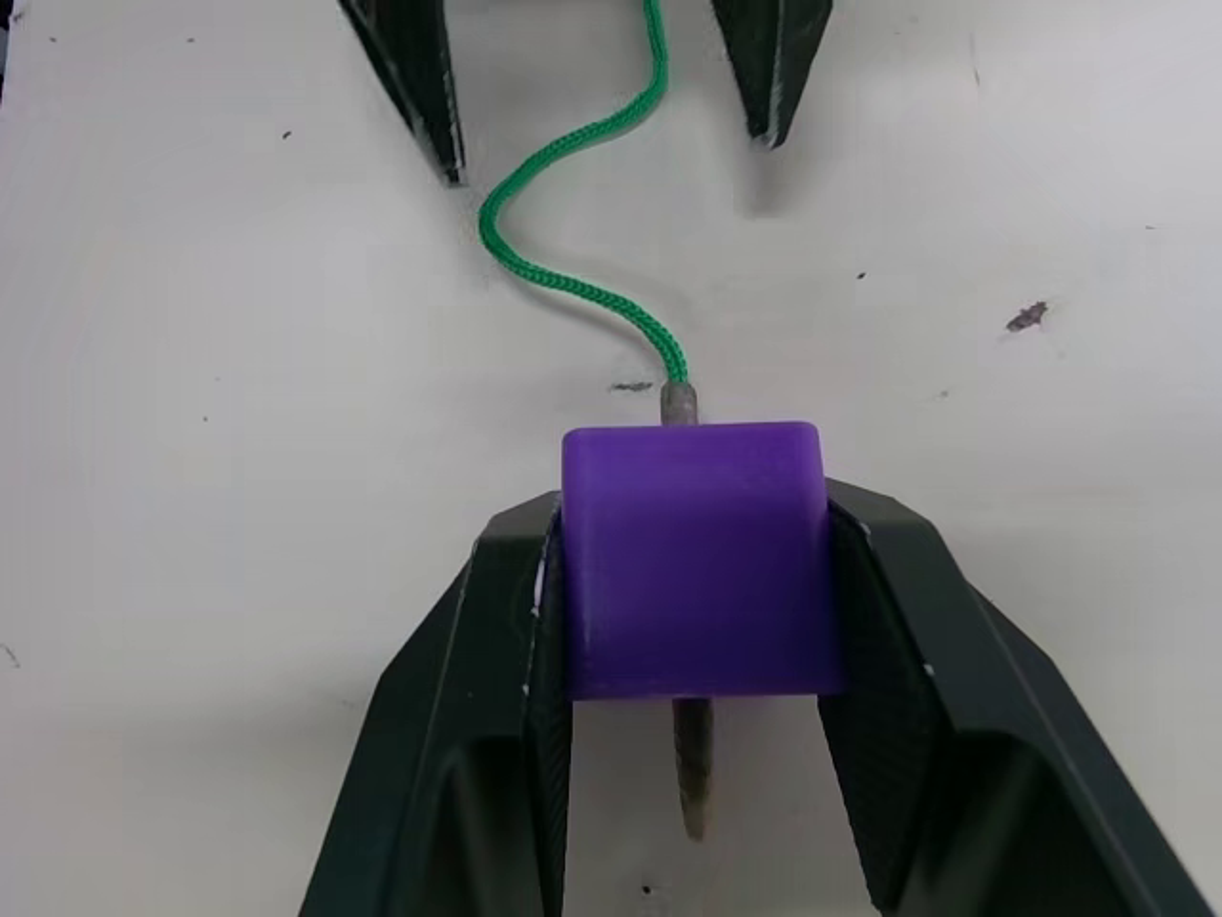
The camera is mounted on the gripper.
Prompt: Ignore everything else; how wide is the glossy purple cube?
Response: That'd be about 0.028 m.

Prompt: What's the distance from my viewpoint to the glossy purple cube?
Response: 0.078 m from the camera.

